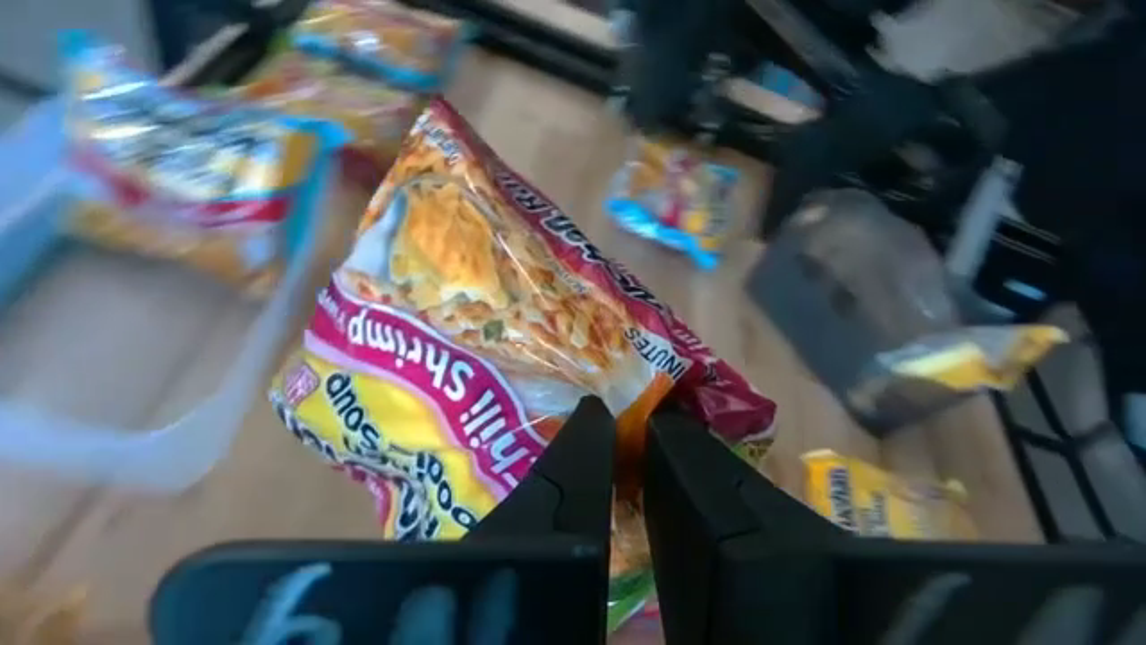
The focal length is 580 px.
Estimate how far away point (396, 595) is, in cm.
3.5
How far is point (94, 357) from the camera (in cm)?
30.2
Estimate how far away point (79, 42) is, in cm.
28.1
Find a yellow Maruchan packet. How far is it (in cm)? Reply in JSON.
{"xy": [881, 504], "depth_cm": 38.0}
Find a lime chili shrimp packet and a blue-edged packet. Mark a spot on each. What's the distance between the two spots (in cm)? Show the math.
Lime chili shrimp packet: pixel (484, 323), depth ≈ 12.0 cm
Blue-edged packet: pixel (670, 189), depth ≈ 51.6 cm
Gap in the image plane ≈ 16.0 cm
Depth gap = 51.6 - 12.0 = 39.6 cm
Total distance = √(gap in the image plane² + depth gap²) = √(16.0² + 39.6²) = 42.7 cm
